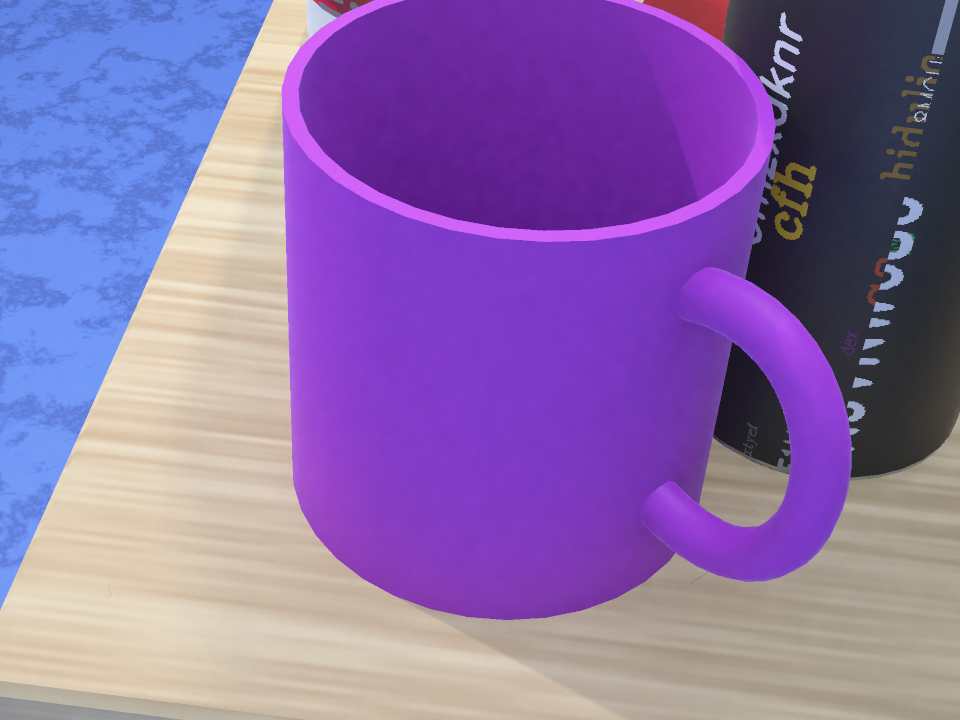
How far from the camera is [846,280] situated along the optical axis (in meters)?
0.307

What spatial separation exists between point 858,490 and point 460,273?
12.8 centimetres

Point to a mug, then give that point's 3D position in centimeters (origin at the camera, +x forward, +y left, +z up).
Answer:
(534, 348), at (26.6, -0.9, 0.2)

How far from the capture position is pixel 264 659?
0.986 feet

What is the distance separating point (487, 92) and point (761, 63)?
0.205ft

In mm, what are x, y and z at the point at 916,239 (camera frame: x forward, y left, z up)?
(299, -82, 23)

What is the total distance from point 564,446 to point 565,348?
0.023 metres

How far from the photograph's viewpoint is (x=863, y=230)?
299mm

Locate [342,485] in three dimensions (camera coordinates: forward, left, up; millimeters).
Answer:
(306, 26, -24)

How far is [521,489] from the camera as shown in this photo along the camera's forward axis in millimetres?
288

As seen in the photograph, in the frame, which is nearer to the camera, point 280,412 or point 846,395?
point 846,395

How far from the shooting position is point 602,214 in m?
0.345

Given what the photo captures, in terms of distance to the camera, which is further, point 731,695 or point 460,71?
point 460,71

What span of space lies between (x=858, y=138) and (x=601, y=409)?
68 millimetres

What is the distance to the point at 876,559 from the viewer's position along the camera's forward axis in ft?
1.079

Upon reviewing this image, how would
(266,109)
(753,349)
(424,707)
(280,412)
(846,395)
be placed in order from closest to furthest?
(753,349), (424,707), (846,395), (280,412), (266,109)

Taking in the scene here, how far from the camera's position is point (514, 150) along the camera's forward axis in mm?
341

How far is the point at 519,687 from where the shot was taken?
11.76 inches
